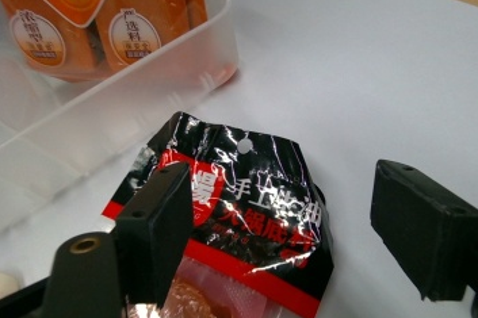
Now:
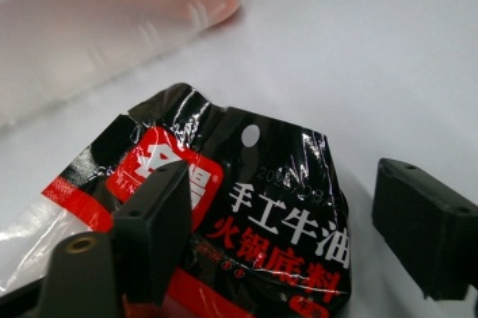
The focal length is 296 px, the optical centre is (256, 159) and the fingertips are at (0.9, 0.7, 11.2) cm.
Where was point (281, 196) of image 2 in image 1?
[271, 184]
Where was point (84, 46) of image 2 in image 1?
[131, 115]
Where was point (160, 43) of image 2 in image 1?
[182, 105]
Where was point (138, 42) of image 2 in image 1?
[167, 106]
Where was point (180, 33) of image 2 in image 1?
[196, 95]
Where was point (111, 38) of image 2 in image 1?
[149, 106]
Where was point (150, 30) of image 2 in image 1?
[175, 97]
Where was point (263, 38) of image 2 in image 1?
[256, 88]
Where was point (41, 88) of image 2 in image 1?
[106, 147]
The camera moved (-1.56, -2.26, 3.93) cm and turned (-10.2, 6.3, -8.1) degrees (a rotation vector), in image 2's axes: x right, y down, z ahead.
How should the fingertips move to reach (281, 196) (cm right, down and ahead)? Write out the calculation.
Match in image 1: (271, 184)
Lens distortion: small
Corrected for the turn = (271, 184) rotated by (10.2, -6.3, 8.1) degrees = (238, 131)
Shift in y = 131 - 196 = -65 px
Pixels from centre = 131 - 159 = -28 px
Depth = (focal length · move down - pixels from centre · move ahead) / shift = (296 · (-2.26) - (-28) · 3.93) / (-65) = (-668.96 - (-110.04)) / (-65) = -558.92 / (-65) = 8.6 cm
Right of the camera = (x - centre x) · depth / focal length = (281 - 256) · 8.6 / 296 = 0.7 cm
Down from the camera = (y - centre y) · depth / focal length = (196 - 159) · 8.6 / 296 = 1.1 cm
From the fingertips = (right, down, depth) - fingertips = (0.7, 1.1, 8.6) - (0.9, 0.7, 11.2) = (-0.2, 0.4, -2.6) cm
Between the fingers? maybe
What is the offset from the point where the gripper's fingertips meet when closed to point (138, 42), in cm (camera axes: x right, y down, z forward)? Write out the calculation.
Match in image 1: (167, 106)
Lens distortion: small
Corrected for the turn = (167, 106) rotated by (10.2, -6.3, 8.1) degrees = (137, 30)
Shift in y = 30 - 42 = -12 px
Pixels from centre = 30 - 159 = -129 px
Depth = (focal length · move down - pixels from centre · move ahead) / shift = (296 · (-2.26) - (-129) · 3.93) / (-12) = (-668.96 - (-506.97)) / (-12) = -161.99 / (-12) = 13.5 cm
Right of the camera = (x - centre x) · depth / focal length = (138 - 256) · 13.5 / 296 = -5.4 cm
Down from the camera = (y - centre y) · depth / focal length = (42 - 159) · 13.5 / 296 = -5.3 cm
From the fingertips = (right, down, depth) - fingertips = (-5.4, -5.3, 13.5) - (0.9, 0.7, 11.2) = (-6.3, -6.0, 2.3) cm
Between the fingers? no
